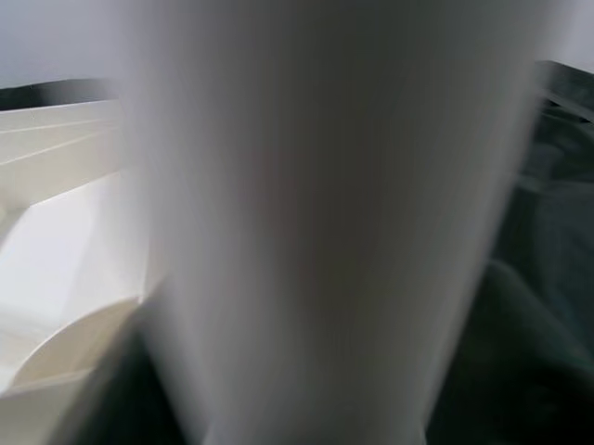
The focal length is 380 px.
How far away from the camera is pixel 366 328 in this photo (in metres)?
0.069

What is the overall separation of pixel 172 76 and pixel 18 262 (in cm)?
19.0

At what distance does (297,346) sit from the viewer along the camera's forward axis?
2.78 inches

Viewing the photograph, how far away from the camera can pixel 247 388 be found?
0.240 feet

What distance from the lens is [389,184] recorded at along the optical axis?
0.201 feet

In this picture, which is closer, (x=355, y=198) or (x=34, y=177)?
(x=355, y=198)

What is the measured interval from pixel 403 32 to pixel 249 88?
2.3 cm

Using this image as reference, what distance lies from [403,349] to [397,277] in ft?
0.049

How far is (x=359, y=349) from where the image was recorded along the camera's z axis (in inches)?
2.77

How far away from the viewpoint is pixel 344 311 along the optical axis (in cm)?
6.8

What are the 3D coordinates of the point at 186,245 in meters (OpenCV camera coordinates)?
(-0.019, 0.005, 0.064)

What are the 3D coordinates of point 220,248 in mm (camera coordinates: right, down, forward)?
(-13, 5, 65)

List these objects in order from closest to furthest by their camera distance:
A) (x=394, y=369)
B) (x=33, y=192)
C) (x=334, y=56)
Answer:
(x=334, y=56) < (x=394, y=369) < (x=33, y=192)

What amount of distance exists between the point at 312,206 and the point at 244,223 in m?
0.012

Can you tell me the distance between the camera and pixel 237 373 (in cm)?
7.3

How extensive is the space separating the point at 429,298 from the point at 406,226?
0.055ft

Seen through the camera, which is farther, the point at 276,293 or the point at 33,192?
the point at 33,192

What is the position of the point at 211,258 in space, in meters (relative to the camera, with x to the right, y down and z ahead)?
(-0.015, 0.007, 0.066)

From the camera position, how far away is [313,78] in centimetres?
5.2

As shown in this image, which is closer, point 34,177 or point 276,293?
point 276,293

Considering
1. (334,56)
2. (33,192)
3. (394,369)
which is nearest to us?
(334,56)

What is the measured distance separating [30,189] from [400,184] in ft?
1.010

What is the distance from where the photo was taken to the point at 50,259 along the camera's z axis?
226mm
